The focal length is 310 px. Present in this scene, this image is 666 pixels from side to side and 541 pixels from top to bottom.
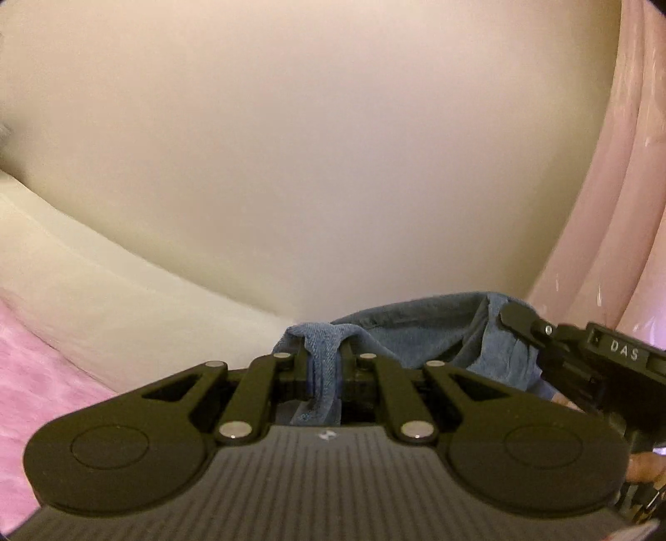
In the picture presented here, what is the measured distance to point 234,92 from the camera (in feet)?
1.812

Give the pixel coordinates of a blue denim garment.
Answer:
(416, 333)

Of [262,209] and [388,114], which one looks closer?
[388,114]

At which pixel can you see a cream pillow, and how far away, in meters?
[104,291], 0.517 meters

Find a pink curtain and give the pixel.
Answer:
[637,208]

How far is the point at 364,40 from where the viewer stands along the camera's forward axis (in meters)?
0.512

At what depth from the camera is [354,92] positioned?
552 mm

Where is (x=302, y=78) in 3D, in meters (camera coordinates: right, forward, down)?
(-0.047, 0.544, -0.381)

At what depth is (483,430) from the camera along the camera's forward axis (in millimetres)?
56

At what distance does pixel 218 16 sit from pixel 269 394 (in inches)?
29.56

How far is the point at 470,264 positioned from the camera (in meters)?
0.665

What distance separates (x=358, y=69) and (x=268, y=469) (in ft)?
2.158

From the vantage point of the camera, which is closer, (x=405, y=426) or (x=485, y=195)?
(x=405, y=426)

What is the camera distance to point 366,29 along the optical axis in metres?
0.503

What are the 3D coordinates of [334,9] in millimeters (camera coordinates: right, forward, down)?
(17, 488, -542)

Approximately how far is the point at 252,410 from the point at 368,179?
592 mm

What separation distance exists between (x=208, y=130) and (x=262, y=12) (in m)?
0.294

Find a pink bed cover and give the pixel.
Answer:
[38, 375]

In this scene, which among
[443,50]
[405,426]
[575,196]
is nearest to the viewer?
[405,426]

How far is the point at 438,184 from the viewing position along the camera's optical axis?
0.608 metres

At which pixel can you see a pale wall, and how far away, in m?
(333, 146), 0.590 m

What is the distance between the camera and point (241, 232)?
65.5cm
